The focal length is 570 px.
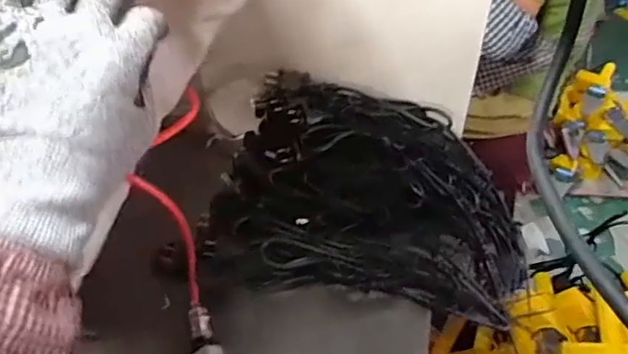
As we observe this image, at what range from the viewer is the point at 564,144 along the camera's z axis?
1.804 metres

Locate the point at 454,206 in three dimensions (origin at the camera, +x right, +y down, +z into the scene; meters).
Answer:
(0.162, 0.034, 0.658)

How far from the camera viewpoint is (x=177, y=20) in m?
0.387

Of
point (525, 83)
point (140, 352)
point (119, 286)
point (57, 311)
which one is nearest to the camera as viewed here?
point (57, 311)

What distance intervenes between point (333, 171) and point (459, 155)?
168 millimetres

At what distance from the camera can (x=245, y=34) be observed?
0.734 metres

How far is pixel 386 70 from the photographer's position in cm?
71.0

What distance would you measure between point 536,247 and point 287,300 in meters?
1.263

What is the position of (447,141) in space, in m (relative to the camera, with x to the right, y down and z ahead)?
(0.168, -0.045, 0.717)

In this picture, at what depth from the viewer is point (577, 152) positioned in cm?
180.1

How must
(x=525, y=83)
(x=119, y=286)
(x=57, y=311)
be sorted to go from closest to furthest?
(x=57, y=311) → (x=119, y=286) → (x=525, y=83)

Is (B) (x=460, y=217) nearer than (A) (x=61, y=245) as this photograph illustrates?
No

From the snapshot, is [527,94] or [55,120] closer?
[55,120]

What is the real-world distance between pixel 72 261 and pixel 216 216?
0.376 metres

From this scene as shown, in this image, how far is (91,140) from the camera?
11.06 inches

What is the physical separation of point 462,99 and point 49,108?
529 mm

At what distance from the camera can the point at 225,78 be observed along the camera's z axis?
0.786 m

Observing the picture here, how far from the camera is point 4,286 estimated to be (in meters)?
0.242

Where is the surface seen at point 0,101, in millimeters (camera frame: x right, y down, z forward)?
(-153, -37, 277)

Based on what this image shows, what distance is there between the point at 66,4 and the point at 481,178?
559 millimetres

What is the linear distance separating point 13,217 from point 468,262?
0.504 m

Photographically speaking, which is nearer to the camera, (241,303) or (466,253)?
(241,303)

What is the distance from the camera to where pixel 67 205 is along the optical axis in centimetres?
27.8
